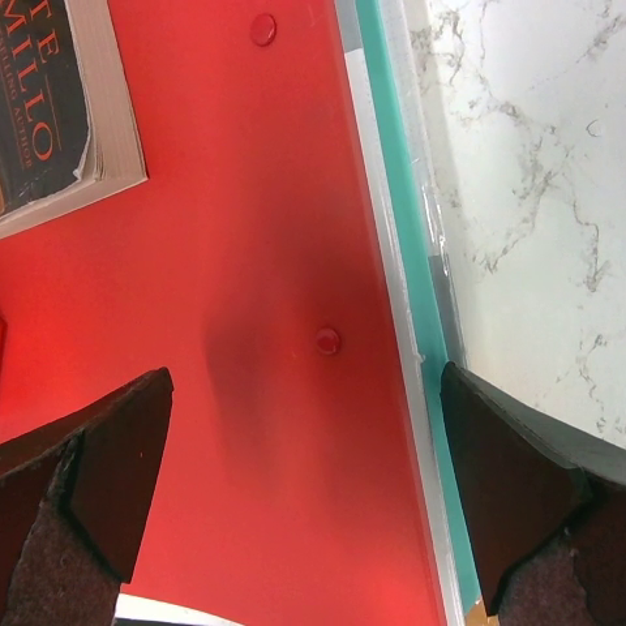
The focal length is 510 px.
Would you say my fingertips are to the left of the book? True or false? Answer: false
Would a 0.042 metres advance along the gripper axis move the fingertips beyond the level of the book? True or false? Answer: false
